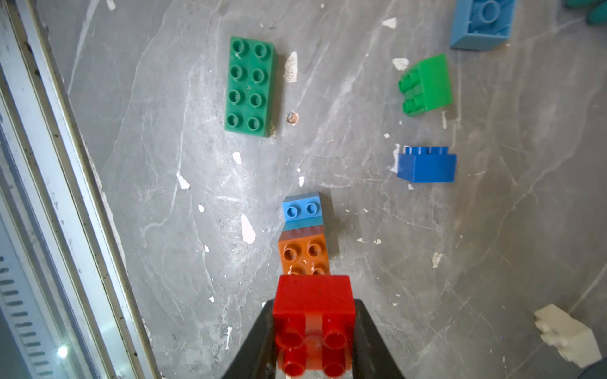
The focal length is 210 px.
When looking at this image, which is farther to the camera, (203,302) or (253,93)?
(203,302)

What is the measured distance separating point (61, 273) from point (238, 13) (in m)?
0.282

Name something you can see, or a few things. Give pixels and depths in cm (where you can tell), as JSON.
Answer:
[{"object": "orange brick", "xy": [304, 253], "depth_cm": 14.4}, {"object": "green square", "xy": [425, 86], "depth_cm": 15.1}, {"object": "metal rail", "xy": [49, 163]}, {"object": "red lego brick", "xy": [313, 315], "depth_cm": 7.8}, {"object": "long light blue brick", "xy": [302, 209], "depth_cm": 17.6}, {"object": "blue square", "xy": [426, 163], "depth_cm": 16.1}]

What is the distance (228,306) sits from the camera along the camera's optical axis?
0.713 feet

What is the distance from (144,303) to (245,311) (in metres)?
0.103

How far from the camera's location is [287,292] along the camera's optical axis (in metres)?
0.085

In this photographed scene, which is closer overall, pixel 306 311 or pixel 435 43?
pixel 306 311

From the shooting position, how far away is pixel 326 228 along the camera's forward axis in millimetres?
203

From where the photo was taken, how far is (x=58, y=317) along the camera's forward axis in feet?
0.705

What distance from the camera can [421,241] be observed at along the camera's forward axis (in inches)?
8.01

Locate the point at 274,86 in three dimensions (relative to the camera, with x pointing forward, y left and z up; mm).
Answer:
(182, 30, 83)

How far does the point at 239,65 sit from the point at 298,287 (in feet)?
0.501

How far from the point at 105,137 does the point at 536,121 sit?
0.379 metres

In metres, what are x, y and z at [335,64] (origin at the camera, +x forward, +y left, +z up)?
(0.179, -0.021, 0.098)

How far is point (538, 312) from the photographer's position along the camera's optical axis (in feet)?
0.703

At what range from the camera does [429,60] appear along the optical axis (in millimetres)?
148

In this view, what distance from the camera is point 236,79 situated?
0.159 meters

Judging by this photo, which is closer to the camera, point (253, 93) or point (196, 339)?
point (253, 93)
